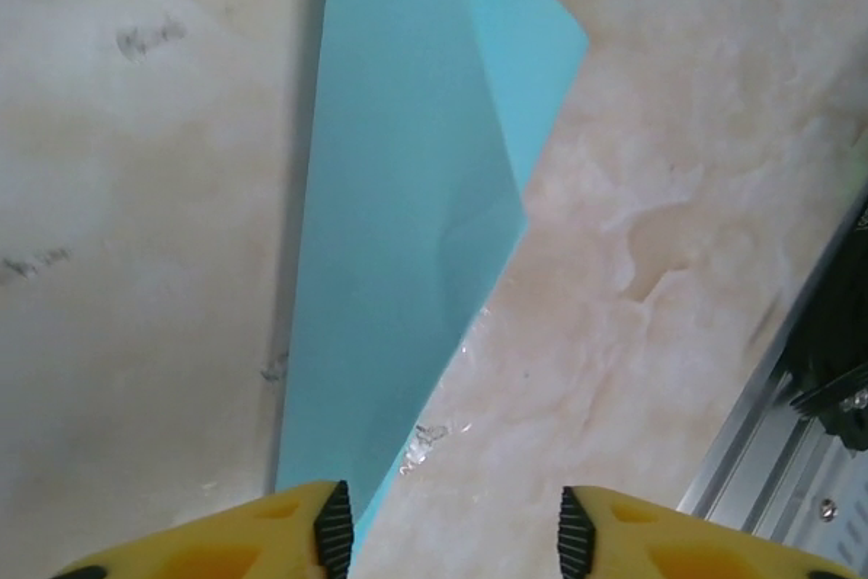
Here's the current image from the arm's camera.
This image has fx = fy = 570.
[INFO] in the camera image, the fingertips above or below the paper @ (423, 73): below
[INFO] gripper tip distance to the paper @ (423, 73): 10.6 cm
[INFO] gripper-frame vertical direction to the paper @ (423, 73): up
